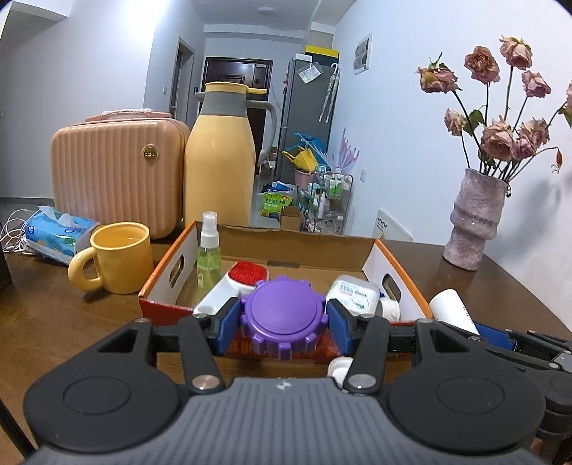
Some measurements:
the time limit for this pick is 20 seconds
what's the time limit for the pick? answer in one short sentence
the time limit is 20 seconds.
Estimate the real-world distance between the surface at (338,46) and the green spray bottle @ (208,257).
about 336.9 cm
Looking at this photo, what's the depth of the purple lid @ (283,316)?
about 13.4 cm
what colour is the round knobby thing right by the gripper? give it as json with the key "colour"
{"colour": "purple"}
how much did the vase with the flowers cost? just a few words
can't tell from the photo
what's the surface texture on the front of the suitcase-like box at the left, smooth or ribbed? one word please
ribbed
Which has more distance from the camera: the yellow jug @ (220,157) or the surface at (229,40)?
the surface at (229,40)
Tell me if the green spray bottle @ (208,257) is nearer to the camera than 20 cm. Answer yes or no.
no
